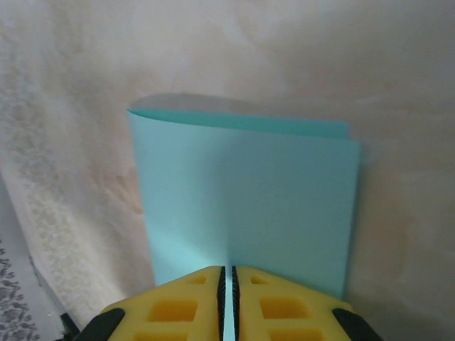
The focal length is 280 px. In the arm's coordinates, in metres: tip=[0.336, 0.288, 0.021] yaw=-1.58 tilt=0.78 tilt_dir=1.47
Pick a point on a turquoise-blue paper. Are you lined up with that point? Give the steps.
Turquoise-blue paper: pixel (253, 191)
Going straight down, the gripper lands at: (244, 268)
Gap right in the image ≈ 0.003 m
Gap up in the image ≈ 0.031 m
Image right, in the arm's axes = (cos(yaw), sin(yaw)) = (cos(-1.58), sin(-1.58)) = (-0.009, -1.000)
Image up, in the arm's axes = (-sin(yaw), cos(yaw)) = (1.000, -0.009)
Move = gap right × image right + gap up × image up = 0.003 × (-0.009, -1.000) + 0.031 × (1.000, -0.009) = (0.031, -0.003) m
Target = tip + move = (0.336, 0.288) + (0.031, -0.003) = (0.367, 0.285) m
Length of the move = √(0.031² + (-0.003)²) = 0.031 m
Lined up (within 0.02 m)? 0.031 ≥ 0.02, so no
